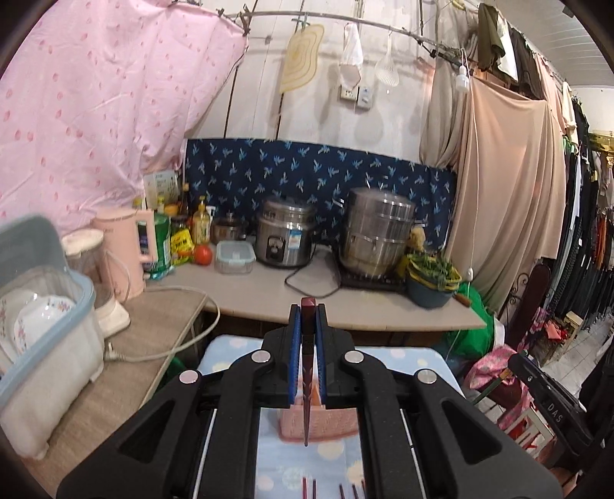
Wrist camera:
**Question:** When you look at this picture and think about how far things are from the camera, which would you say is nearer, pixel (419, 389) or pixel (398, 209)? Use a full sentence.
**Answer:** Between pixel (419, 389) and pixel (398, 209), the one more in the foreground is pixel (419, 389).

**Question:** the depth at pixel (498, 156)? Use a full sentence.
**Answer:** In camera coordinates, pixel (498, 156) has a depth of 87.8 centimeters.

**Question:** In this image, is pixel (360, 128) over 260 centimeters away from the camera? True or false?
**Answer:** false

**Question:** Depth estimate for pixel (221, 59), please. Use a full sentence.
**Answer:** Pixel (221, 59) sits 83.5 centimeters from the camera.

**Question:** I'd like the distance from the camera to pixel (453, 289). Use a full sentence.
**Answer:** The estimated depth of pixel (453, 289) from the camera is 76.2 centimeters.

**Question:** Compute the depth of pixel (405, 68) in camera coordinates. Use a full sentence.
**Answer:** The distance between the lens and pixel (405, 68) is 98.5 centimeters.

